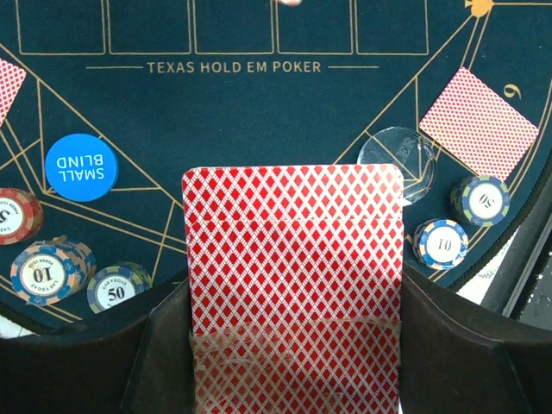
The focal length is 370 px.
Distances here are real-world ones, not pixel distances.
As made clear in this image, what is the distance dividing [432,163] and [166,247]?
221 millimetres

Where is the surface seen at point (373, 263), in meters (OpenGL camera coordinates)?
(0.029, -0.017, -0.109)

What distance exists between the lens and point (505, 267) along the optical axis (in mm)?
309

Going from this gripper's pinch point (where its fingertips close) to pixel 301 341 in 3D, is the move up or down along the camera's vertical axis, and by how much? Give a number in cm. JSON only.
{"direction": "down", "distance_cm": 2.0}

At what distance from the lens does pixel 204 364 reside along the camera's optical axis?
0.108 meters

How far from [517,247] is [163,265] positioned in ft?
0.987

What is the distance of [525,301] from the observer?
30.6cm

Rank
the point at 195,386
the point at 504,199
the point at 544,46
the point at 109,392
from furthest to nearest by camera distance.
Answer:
the point at 544,46
the point at 504,199
the point at 195,386
the point at 109,392

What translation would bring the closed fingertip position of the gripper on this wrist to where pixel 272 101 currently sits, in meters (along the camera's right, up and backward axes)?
(-0.013, 0.103, -0.143)

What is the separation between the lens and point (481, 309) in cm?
8.5

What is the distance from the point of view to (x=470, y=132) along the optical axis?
0.294 metres

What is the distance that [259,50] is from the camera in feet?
0.953

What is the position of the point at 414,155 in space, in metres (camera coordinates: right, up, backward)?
(0.112, 0.042, -0.291)

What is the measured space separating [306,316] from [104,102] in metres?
0.252

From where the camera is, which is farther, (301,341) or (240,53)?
(240,53)

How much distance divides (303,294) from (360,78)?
0.761ft

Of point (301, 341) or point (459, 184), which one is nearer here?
point (301, 341)

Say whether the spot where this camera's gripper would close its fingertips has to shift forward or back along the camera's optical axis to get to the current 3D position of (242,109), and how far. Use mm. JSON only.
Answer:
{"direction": "forward", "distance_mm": 143}

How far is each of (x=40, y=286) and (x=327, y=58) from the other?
263 mm

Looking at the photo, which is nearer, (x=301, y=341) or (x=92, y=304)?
(x=301, y=341)

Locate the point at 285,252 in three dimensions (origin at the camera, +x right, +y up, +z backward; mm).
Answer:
(3, -13, -108)

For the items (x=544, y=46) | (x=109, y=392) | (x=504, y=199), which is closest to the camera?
(x=109, y=392)

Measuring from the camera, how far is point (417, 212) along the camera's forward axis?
0.971ft

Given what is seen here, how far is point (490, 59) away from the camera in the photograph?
0.964 ft

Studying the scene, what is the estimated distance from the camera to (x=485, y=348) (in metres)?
0.059

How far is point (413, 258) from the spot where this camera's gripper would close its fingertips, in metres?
0.182

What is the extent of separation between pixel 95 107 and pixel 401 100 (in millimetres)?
237
